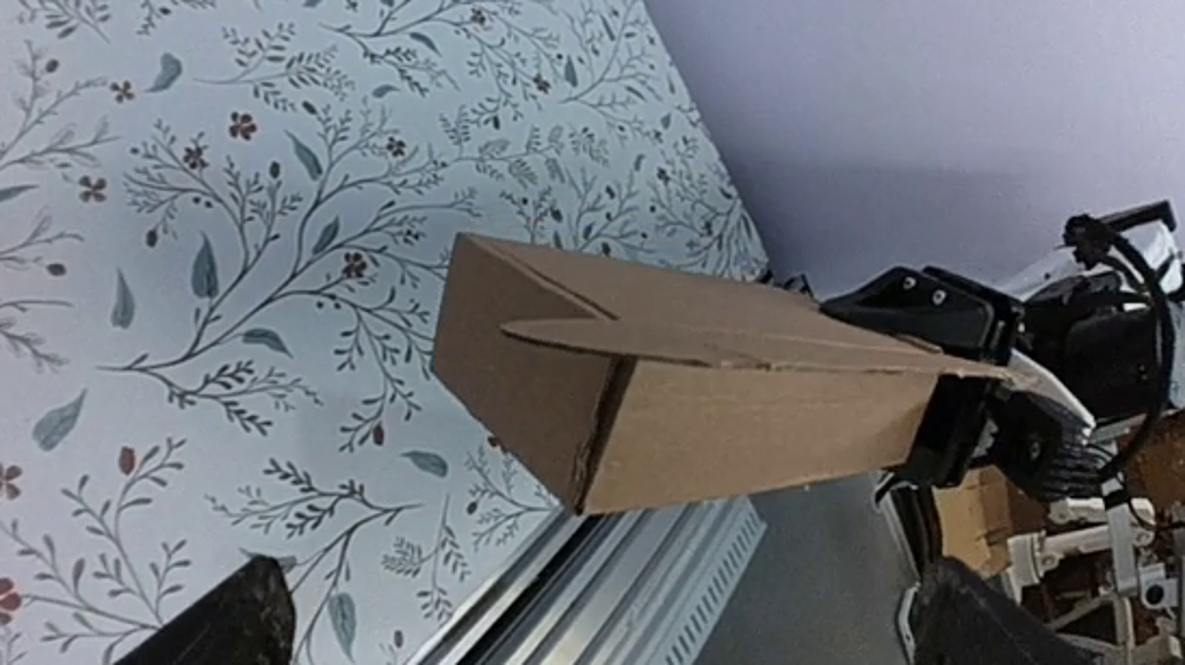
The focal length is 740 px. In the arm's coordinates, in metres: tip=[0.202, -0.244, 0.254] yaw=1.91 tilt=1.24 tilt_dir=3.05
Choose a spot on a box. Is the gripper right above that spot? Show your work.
Box: at (640, 384)
Going straight down, the gripper lands at: (106, 588)
Error right in the picture: about 0.052 m
Error up in the picture: about 0.059 m
Picture right, in the arm's axes = (cos(yaw), sin(yaw)) = (cos(1.91), sin(1.91)) = (-0.333, 0.943)
Picture up, in the arm's axes = (-sin(yaw), cos(yaw)) = (-0.943, -0.333)
Move = error right * picture right + error up * picture up = 0.052 * (-0.333, 0.943) + 0.059 * (-0.943, -0.333) = (-0.073, 0.029) m
New position = tip + move = (0.202, -0.244) + (-0.073, 0.029) = (0.129, -0.215) m
Length of the move = sqrt((-0.073)^2 + 0.029^2) = 0.079 m
Lined up (within 0.02 m)? 0.079 >= 0.02, so no
